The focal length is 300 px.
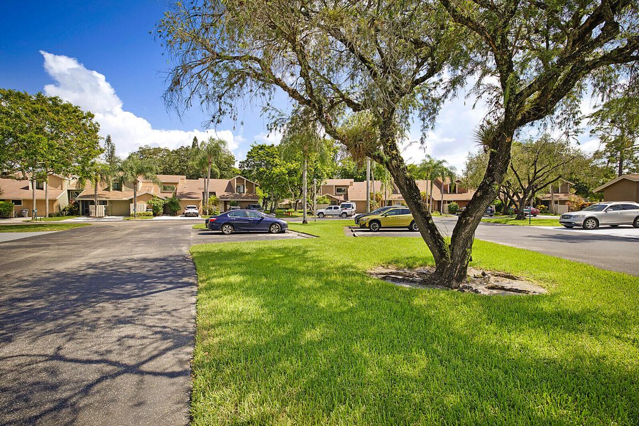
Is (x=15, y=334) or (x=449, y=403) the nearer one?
(x=449, y=403)

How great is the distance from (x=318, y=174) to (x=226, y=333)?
38096 mm

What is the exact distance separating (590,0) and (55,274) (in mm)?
12902

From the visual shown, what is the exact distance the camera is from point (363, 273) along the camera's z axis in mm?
7297

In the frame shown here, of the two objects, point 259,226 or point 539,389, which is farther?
point 259,226

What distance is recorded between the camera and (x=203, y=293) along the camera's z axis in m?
5.68

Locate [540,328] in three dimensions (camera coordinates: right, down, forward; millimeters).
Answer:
(2860, 1497, 3891)

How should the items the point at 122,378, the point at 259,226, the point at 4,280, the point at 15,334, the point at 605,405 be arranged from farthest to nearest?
the point at 259,226
the point at 4,280
the point at 15,334
the point at 122,378
the point at 605,405

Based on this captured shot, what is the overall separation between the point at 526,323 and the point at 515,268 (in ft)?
14.3

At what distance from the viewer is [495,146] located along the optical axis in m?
6.38

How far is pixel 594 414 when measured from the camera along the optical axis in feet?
7.52

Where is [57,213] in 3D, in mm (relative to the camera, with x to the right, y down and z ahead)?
(-37018, 125, 42500)

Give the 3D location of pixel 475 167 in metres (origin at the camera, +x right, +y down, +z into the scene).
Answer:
(18.08, -5.30, 34.72)

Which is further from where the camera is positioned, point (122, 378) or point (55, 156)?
point (55, 156)

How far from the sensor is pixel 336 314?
438cm

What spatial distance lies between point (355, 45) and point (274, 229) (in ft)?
43.7

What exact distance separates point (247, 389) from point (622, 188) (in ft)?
132

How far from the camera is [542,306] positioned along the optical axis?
474 cm

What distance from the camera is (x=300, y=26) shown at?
21.8ft

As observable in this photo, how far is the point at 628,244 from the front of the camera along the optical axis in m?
12.3

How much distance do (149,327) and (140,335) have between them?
0.27 metres

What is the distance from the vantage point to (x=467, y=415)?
2.28 m

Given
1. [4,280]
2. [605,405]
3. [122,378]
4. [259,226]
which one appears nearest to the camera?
[605,405]
